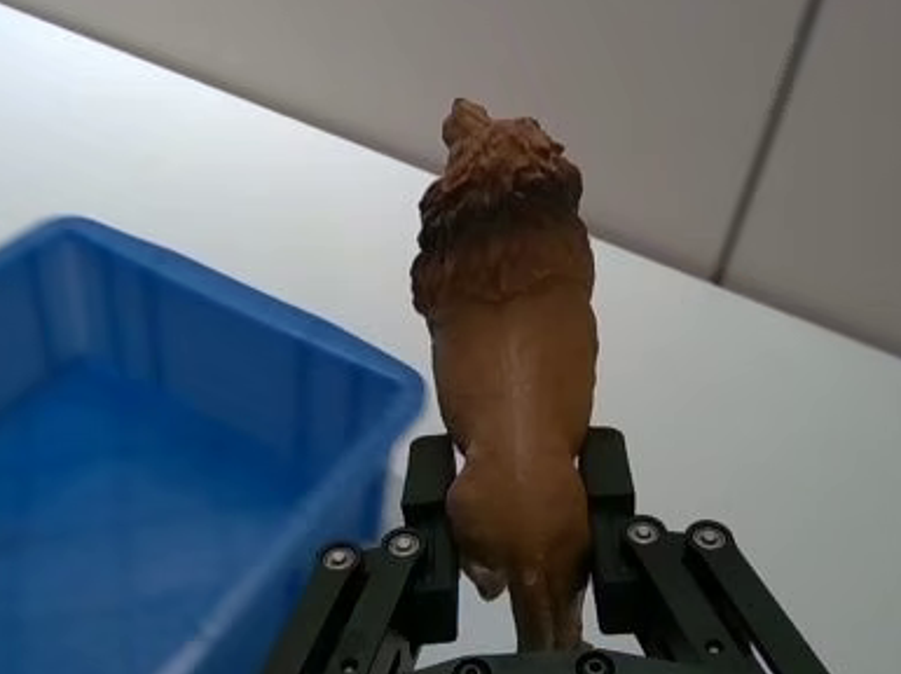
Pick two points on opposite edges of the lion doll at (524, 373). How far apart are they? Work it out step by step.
True span ≈ 2.9 cm
Edge pixels: (435, 378), (596, 369)
Apparent span = √((596 - 435)² + (378 - 369)²) = 161 px
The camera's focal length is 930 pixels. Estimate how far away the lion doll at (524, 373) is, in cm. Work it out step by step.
Distance from the camera = focal length × true span / apparent span = 930 × 2.9 / 161 = 16.8 cm
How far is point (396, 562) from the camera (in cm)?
14.4
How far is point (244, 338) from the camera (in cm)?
35.7
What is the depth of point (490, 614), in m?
0.336
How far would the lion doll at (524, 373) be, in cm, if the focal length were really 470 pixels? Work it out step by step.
Distance from the camera = focal length × true span / apparent span = 470 × 2.9 / 161 = 8.5 cm
